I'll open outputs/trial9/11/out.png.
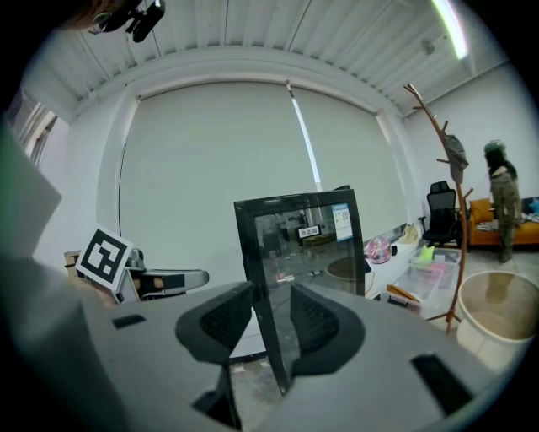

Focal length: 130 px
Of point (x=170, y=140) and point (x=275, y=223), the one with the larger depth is point (x=170, y=140).
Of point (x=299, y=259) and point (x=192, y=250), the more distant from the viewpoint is point (x=192, y=250).
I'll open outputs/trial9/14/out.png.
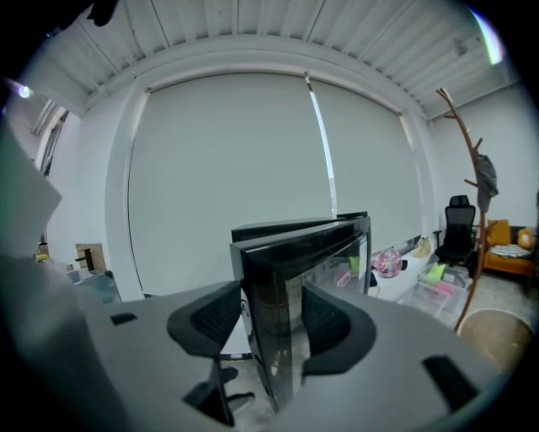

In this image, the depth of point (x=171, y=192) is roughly 787 millimetres.
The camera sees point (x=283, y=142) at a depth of 906 millimetres.
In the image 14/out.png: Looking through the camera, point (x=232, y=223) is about 857 millimetres away.
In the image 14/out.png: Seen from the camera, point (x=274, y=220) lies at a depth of 901 millimetres.
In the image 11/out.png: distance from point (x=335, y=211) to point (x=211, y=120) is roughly 1212 millimetres
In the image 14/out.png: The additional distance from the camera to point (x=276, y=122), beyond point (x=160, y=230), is 120 millimetres.
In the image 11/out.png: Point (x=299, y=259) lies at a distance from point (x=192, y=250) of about 791 millimetres.
